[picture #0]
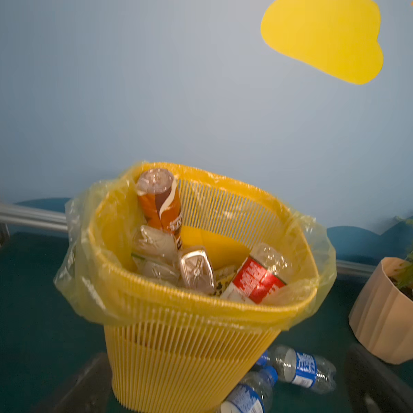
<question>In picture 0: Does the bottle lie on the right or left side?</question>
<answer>right</answer>
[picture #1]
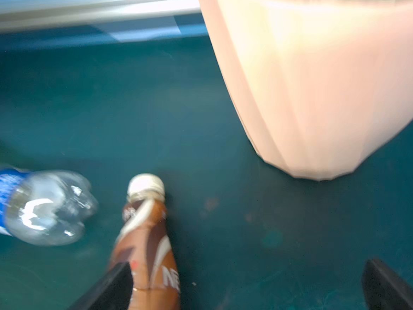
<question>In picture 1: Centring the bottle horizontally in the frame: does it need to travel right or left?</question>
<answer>right</answer>
